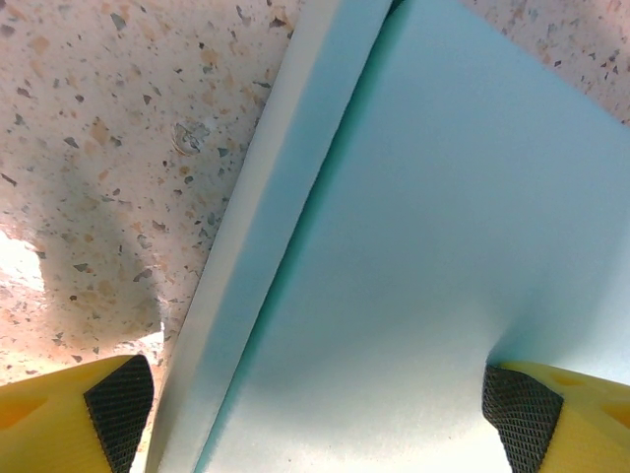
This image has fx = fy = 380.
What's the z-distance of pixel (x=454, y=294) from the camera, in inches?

3.2 in

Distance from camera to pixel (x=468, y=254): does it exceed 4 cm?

yes

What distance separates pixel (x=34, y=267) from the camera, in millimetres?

89 mm

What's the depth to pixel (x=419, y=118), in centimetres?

6.6 cm

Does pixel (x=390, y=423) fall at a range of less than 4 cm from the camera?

no

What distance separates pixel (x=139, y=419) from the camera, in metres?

0.089 m

